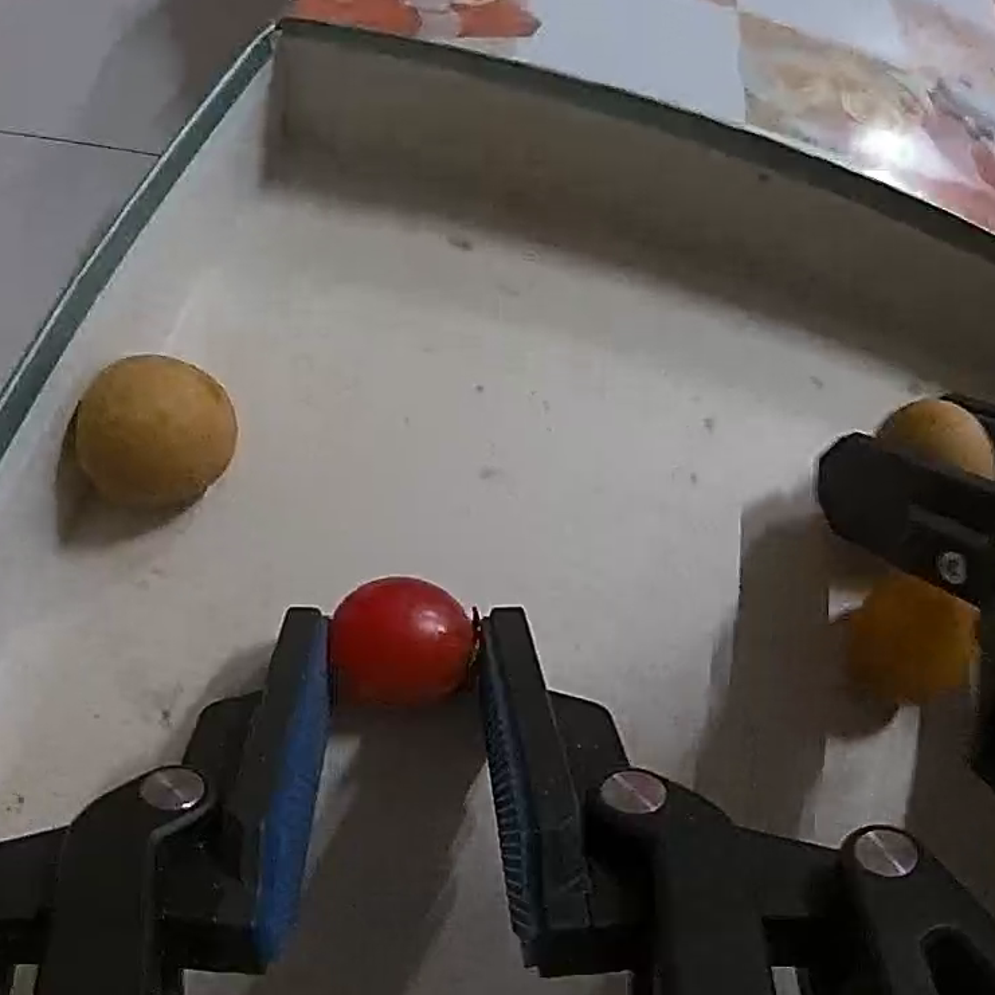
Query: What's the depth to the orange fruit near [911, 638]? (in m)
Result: 0.114 meters.
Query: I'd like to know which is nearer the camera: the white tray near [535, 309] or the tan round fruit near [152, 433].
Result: The tan round fruit.
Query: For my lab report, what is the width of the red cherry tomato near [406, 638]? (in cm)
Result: 2.1 centimeters.
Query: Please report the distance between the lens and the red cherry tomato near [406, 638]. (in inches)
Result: 4.4 inches.
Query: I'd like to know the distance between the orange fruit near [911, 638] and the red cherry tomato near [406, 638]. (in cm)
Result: 8.3 centimeters.
